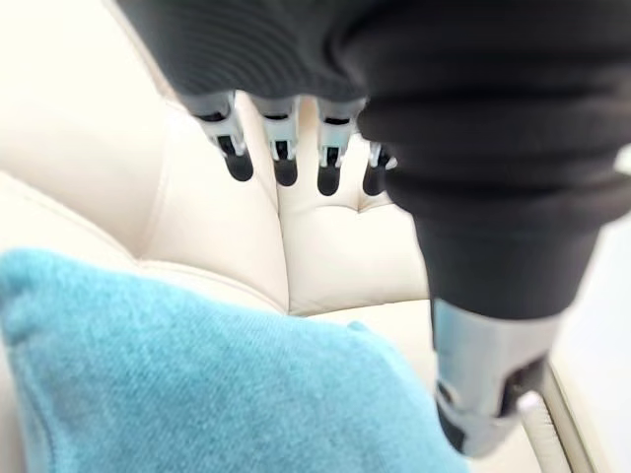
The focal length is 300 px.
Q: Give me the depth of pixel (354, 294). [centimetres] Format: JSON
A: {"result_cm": 52.9}
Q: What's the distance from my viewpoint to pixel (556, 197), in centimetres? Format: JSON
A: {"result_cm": 4.5}
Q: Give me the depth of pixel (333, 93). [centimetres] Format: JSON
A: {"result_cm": 7.1}
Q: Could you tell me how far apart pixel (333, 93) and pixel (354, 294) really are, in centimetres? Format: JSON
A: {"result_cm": 47.7}
